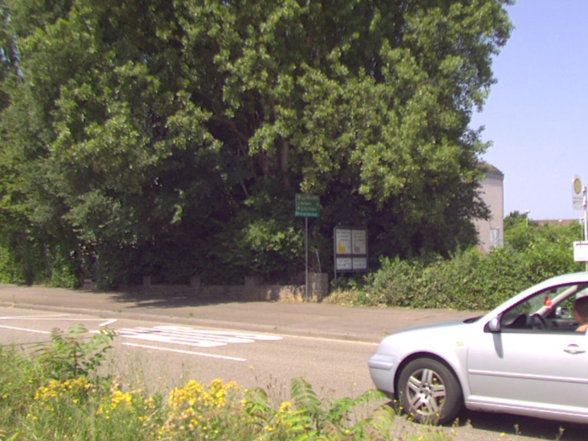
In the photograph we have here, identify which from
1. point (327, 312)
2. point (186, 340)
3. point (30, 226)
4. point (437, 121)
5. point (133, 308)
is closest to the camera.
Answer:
point (186, 340)

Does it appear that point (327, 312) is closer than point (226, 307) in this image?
Yes

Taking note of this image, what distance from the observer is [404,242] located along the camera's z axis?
68.9 feet

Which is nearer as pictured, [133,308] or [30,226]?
[133,308]

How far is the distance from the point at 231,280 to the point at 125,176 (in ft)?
16.1

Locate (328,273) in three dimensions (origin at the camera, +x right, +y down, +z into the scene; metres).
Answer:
(1.22, 1.80, 24.41)

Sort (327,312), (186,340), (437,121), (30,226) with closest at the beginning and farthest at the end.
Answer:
(186,340)
(327,312)
(437,121)
(30,226)

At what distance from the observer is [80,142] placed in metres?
19.9

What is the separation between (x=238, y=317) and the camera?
17.9 metres

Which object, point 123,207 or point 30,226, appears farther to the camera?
point 30,226

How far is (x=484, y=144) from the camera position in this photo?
20901 millimetres

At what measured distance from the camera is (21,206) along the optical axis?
3273 cm

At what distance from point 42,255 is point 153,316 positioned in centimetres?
1656

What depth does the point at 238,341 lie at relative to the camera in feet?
45.1

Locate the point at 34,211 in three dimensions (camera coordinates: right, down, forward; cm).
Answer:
(-1147, -38, 3206)

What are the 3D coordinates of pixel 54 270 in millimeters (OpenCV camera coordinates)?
(-10586, 2176, 31958)

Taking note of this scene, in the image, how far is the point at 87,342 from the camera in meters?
13.4

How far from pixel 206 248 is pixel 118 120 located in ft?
20.7

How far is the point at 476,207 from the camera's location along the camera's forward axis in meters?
21.3

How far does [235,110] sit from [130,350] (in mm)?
9873

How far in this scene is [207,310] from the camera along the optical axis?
20.6 meters

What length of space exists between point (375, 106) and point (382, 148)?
1282mm

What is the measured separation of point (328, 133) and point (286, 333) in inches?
260
